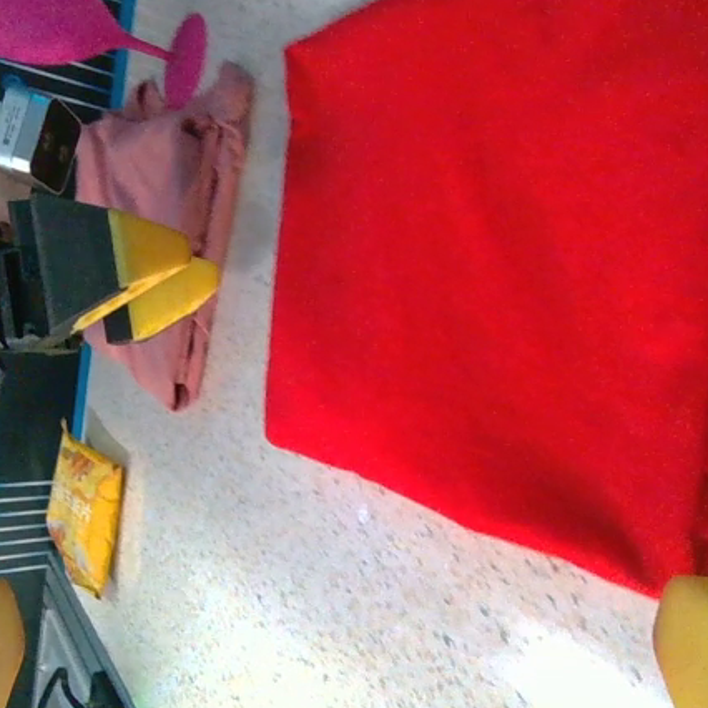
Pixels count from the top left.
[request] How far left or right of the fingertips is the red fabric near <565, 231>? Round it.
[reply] Right 8 centimetres.
